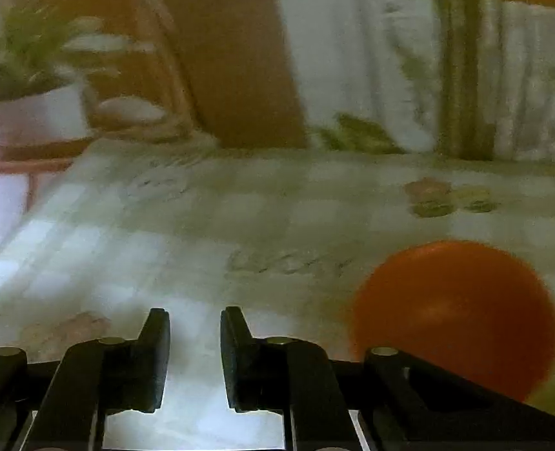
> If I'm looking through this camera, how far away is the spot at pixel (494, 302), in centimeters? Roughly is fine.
27 centimeters
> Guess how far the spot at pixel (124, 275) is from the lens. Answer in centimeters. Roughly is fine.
37 centimeters
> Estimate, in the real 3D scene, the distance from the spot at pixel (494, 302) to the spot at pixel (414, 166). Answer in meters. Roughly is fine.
0.20 meters
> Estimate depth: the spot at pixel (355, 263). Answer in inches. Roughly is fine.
14 inches
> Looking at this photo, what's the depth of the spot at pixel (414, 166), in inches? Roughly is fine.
17 inches
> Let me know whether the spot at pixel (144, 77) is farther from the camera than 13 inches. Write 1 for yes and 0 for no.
1
